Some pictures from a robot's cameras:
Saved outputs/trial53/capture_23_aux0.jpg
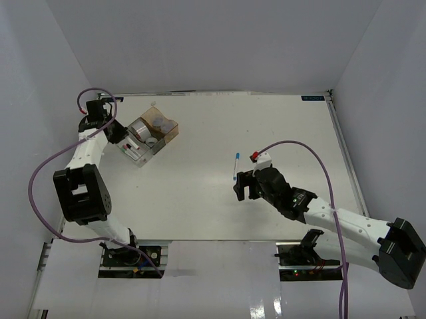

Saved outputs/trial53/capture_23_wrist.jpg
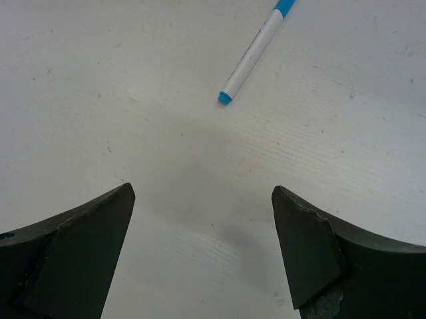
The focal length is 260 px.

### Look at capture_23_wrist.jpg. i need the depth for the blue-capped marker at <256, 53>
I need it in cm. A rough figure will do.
23 cm.

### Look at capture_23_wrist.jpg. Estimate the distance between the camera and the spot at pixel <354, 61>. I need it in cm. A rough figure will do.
22 cm.

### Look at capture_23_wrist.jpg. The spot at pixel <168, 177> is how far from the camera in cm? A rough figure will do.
24 cm.

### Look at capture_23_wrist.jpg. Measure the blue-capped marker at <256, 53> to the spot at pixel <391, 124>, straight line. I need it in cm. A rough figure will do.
13 cm.

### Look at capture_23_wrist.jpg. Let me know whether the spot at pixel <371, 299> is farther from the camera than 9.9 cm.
Nope.

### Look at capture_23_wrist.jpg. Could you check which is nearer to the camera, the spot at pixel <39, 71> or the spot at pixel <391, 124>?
The spot at pixel <391, 124>.

